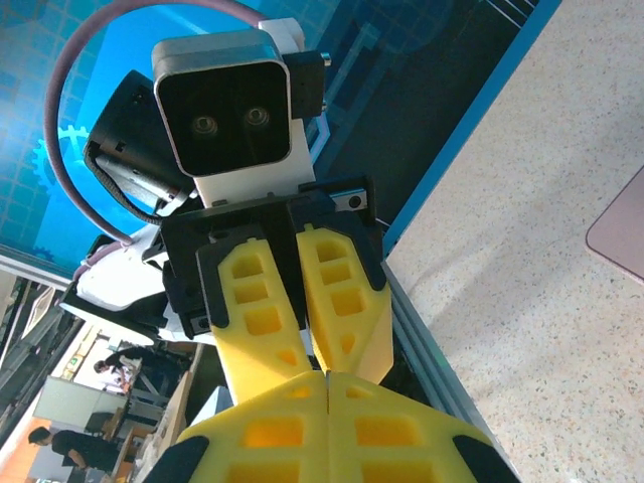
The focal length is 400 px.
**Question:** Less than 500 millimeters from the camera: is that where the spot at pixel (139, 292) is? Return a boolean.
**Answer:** True

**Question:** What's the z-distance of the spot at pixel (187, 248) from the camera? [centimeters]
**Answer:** ~16.1 centimeters

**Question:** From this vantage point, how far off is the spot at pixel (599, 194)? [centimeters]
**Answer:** ~41.5 centimeters

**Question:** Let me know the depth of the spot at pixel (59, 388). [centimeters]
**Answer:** ~411.6 centimeters

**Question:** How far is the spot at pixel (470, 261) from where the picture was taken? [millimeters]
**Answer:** ~550 millimeters

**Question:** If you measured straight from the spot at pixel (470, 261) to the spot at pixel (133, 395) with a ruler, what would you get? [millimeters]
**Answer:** ~4494 millimeters

